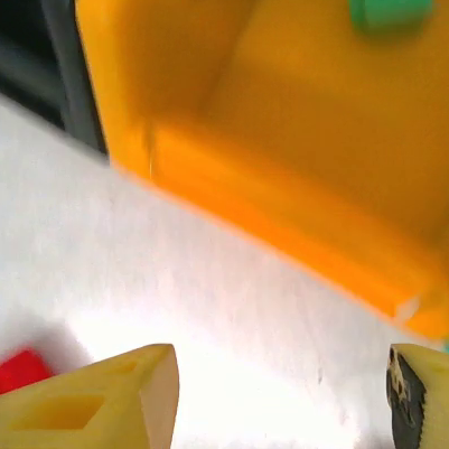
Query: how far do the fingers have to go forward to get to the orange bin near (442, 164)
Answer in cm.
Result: That'd be 8.1 centimeters.
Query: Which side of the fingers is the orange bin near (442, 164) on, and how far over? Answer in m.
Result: Should be 0.059 meters right.
